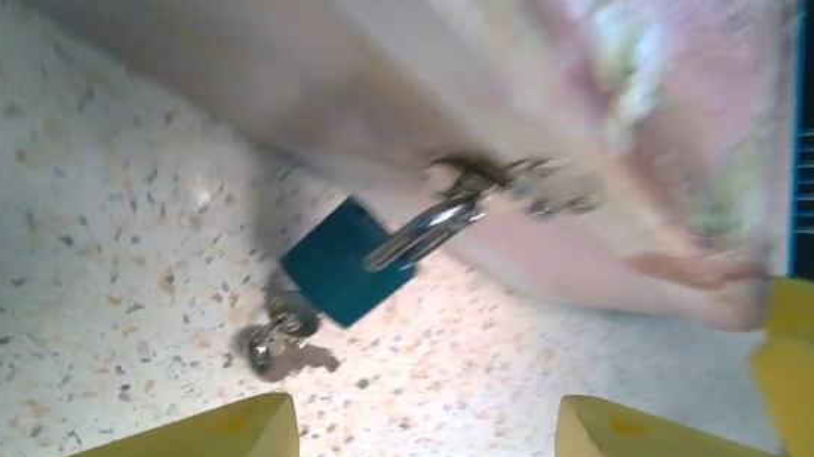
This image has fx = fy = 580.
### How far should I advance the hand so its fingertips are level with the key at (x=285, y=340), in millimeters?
54mm

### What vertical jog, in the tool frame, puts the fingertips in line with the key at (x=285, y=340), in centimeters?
Down: 2.7cm

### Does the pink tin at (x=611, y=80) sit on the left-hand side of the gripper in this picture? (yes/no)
No

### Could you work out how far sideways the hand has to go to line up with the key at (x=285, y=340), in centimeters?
Left: 3.8cm

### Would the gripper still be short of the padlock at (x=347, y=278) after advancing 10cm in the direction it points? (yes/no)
No

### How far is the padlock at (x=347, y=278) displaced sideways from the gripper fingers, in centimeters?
Left: 1.8cm

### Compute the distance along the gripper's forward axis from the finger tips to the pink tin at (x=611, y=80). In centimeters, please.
3.7cm

